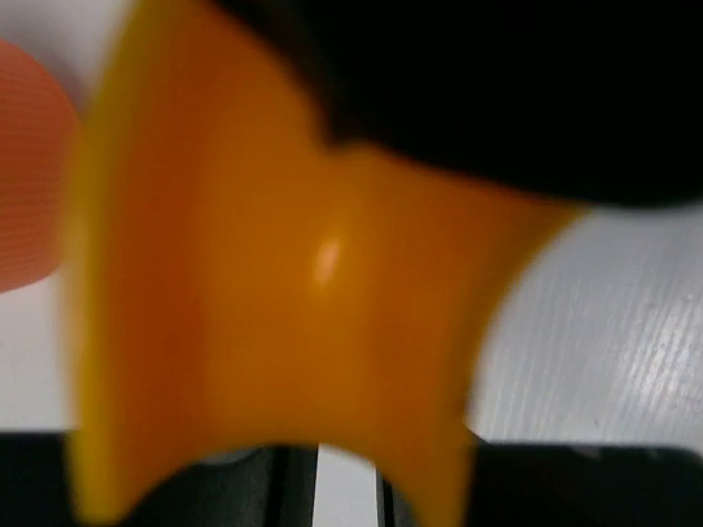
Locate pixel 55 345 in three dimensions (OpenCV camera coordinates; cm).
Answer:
(-19.8, 5.5, 34.2)

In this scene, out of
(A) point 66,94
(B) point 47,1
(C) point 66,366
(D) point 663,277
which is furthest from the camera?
(C) point 66,366

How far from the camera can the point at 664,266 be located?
0.706ft

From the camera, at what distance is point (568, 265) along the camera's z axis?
0.750ft

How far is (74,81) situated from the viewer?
310mm

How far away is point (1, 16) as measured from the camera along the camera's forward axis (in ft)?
1.060

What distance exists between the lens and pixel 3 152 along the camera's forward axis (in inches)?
9.66

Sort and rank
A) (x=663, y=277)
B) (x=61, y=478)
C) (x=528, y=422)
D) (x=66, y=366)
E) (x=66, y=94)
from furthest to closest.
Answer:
(x=66, y=366)
(x=66, y=94)
(x=528, y=422)
(x=663, y=277)
(x=61, y=478)

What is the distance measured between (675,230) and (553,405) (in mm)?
96

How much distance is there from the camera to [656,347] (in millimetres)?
219

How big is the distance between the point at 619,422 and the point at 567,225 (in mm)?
95

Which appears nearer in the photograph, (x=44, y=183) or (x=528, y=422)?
(x=528, y=422)

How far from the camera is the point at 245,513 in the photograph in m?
0.051

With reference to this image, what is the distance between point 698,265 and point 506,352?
90 mm

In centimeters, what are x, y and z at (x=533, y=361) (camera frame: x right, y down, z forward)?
(8.7, 4.7, 23.8)

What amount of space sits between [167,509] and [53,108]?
11.81 inches

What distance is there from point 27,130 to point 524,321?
26.2 cm

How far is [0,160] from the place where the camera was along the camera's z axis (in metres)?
0.243

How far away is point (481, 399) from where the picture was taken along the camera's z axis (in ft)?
0.814

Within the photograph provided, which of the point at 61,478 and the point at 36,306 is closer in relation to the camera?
the point at 61,478

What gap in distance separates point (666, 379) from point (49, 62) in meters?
0.380

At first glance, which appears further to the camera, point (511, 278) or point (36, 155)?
point (36, 155)

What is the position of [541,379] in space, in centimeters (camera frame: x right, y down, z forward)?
(9.1, 5.6, 23.8)
